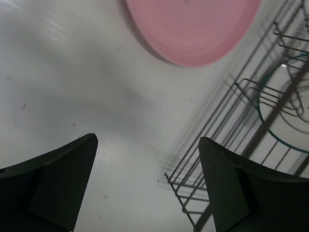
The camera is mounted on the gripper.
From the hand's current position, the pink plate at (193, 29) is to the right.
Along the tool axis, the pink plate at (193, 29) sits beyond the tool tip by 157 millimetres.
